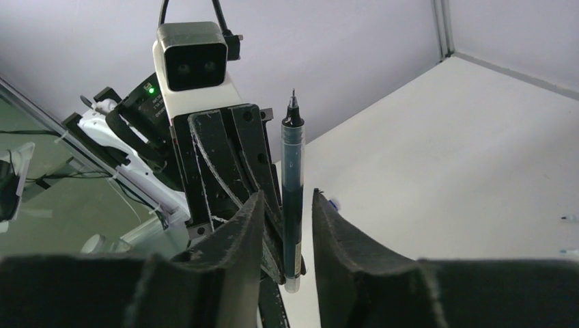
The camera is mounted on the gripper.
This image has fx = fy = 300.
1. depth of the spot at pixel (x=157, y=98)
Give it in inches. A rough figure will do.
10 in
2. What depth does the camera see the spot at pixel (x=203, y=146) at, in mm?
196 mm
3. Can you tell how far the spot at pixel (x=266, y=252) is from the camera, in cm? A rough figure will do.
17 cm
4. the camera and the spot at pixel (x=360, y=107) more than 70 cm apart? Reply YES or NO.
YES
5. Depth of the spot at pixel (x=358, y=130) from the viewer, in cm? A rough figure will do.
82 cm
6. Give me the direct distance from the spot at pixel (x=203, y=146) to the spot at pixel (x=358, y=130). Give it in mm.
670 mm
